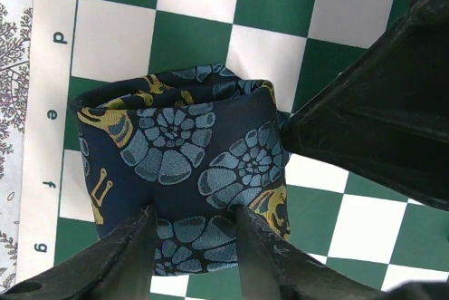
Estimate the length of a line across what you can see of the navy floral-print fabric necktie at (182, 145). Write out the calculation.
True size ~ 9.2 cm
Opposite edges: (168, 72), (207, 271)
Size in pixels = sqrt((207 - 168)**2 + (271 - 72)**2) = 203 px
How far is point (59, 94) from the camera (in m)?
0.192
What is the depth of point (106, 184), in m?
0.145
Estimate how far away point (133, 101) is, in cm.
15.5
